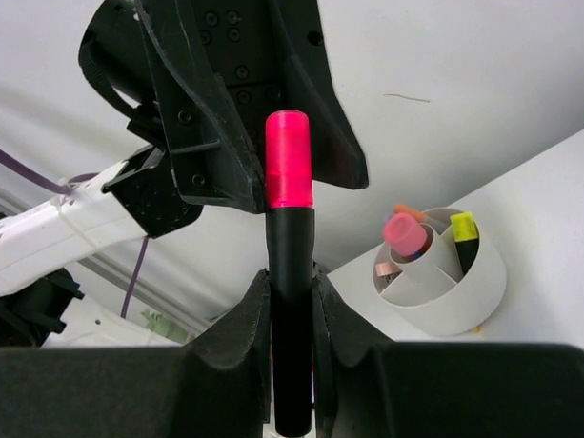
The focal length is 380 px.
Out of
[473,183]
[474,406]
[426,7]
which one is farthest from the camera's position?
[473,183]

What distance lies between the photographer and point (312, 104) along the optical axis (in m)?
0.150

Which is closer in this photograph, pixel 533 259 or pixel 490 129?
pixel 533 259

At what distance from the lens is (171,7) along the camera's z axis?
0.509ft

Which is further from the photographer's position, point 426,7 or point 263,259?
point 263,259

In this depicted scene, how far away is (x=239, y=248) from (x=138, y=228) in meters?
0.534

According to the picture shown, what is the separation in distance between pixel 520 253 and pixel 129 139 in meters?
0.660

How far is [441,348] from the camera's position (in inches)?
1.33

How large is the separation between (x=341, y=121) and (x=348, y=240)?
669 mm

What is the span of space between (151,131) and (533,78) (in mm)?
579

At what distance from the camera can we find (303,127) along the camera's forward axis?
124mm

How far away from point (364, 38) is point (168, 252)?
60.8 cm

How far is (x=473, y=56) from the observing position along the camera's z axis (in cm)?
55.6

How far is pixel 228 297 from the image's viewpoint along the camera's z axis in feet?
3.093

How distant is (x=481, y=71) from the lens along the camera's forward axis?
56.8 cm

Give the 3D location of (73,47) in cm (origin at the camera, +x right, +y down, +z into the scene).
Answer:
(-34.8, -27.4, 60.3)

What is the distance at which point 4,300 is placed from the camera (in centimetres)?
36.8

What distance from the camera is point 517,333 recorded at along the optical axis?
16.08 inches

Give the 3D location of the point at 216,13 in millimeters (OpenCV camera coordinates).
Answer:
(-34, -94, 172)

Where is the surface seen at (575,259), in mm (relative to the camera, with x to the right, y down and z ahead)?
(324, 46, 415)

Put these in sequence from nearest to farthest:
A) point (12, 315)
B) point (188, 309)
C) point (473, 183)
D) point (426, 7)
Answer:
point (12, 315)
point (426, 7)
point (473, 183)
point (188, 309)

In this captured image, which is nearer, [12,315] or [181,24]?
[181,24]

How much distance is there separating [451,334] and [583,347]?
13.2cm
